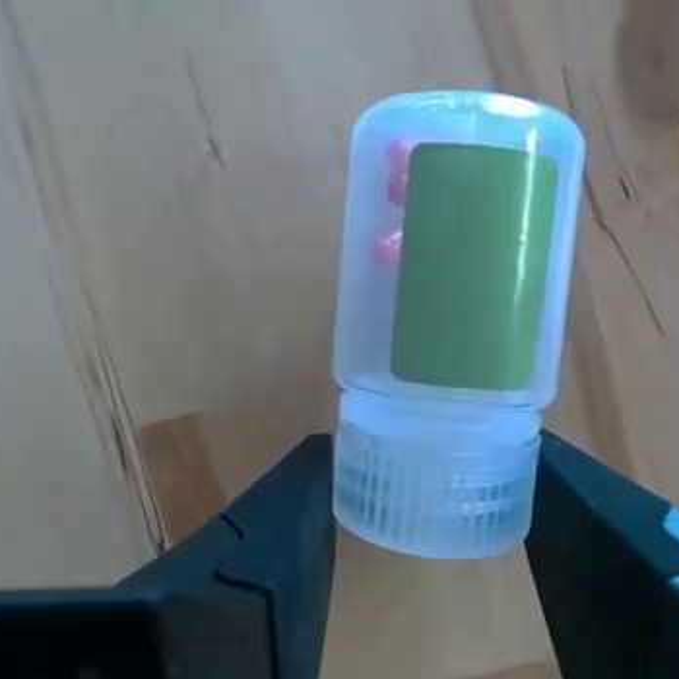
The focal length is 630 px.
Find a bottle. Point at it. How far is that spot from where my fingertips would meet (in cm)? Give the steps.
Where the fingertips would meet: pixel (432, 456), depth ≈ 10.9 cm
Bottle: pixel (464, 187), depth ≈ 8.1 cm
Ahead = object depth - fingertip depth = 8.1 - 10.9 = -2.8 cm
Right of the fingertips ≈ 0.1 cm
Down from the fingertips ≈ -3.9 cm
Total distance = √(ahead² + right² + down²) = √((-2.8)² + 0.1² + (-3.9)²) = 4.8 cm
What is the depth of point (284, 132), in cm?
11.1
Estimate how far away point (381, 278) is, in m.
0.09
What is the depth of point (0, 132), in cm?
11.3
